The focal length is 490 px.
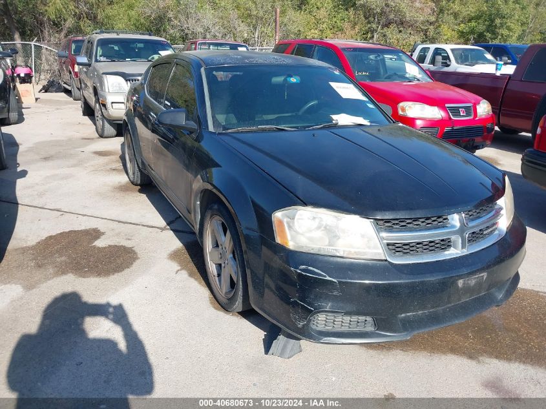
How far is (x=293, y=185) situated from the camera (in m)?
2.77

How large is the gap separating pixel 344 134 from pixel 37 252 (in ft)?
9.40

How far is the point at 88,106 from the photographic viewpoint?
444 inches

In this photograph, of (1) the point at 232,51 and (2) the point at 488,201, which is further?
(1) the point at 232,51

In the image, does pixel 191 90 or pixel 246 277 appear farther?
pixel 191 90

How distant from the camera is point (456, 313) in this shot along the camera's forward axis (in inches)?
108

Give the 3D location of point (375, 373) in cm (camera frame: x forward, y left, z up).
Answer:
(286, -59, -98)

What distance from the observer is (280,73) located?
13.6ft

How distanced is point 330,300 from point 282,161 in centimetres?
96

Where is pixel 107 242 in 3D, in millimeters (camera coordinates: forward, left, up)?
(4566, 1528, -352)

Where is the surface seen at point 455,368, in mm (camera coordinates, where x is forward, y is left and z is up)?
(2914, -1078, -967)

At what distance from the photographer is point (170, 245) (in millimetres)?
4516

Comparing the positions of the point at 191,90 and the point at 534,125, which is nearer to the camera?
the point at 191,90

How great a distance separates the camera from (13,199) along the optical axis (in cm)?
569

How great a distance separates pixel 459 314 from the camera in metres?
2.76

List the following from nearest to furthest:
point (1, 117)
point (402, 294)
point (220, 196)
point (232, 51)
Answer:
point (402, 294)
point (220, 196)
point (232, 51)
point (1, 117)

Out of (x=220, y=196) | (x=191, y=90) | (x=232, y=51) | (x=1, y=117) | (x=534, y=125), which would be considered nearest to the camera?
(x=220, y=196)

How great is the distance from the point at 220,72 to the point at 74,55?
10.7 meters

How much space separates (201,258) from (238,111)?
1.32m

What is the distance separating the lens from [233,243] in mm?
3041

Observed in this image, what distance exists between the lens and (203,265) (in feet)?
13.5

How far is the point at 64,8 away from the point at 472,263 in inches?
934

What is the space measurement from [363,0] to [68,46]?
18896 millimetres
